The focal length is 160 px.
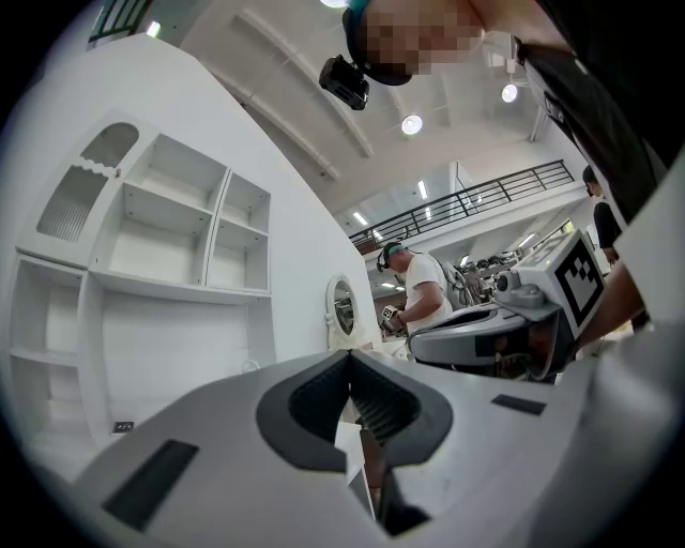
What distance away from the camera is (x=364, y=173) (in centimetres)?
447.2

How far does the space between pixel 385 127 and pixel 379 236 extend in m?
3.14

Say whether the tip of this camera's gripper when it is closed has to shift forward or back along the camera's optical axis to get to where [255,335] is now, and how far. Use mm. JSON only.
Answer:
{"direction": "forward", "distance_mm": 610}

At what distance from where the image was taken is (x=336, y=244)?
6.630 feet

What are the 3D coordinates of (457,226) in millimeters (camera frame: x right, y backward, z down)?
(2647, -3284, -1086)

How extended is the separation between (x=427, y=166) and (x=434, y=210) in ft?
4.47

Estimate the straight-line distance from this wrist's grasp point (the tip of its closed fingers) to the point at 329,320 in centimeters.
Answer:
130.0

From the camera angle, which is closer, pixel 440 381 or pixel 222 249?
pixel 440 381

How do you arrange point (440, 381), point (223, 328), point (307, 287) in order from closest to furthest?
point (440, 381) < point (223, 328) < point (307, 287)

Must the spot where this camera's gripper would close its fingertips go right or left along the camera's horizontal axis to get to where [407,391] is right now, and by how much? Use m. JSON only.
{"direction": "right", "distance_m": 0.017}

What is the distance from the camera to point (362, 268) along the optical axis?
8.357 ft

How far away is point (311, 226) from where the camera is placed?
166.1 cm

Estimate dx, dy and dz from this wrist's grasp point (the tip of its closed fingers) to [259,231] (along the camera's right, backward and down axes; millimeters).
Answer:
(-429, -618, -254)

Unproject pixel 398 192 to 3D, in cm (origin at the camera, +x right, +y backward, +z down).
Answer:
(167.1, -460.5, -251.2)

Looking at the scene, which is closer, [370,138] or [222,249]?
[222,249]

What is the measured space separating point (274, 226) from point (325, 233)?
2.512 feet

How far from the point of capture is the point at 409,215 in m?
4.37

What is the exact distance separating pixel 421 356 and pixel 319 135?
519.2 cm

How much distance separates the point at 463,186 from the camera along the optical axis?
3.79 meters

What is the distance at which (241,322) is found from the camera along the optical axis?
75.0cm

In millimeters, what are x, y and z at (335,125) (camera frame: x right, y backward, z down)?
(-255, -3411, -3903)

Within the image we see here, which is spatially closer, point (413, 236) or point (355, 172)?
point (413, 236)

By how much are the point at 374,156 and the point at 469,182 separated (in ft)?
9.69

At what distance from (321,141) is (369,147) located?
1.40m

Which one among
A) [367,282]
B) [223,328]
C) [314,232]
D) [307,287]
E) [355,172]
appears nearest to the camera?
[223,328]

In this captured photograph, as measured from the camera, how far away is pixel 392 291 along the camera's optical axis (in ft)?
21.45

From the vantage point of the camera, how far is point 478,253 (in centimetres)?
384.9
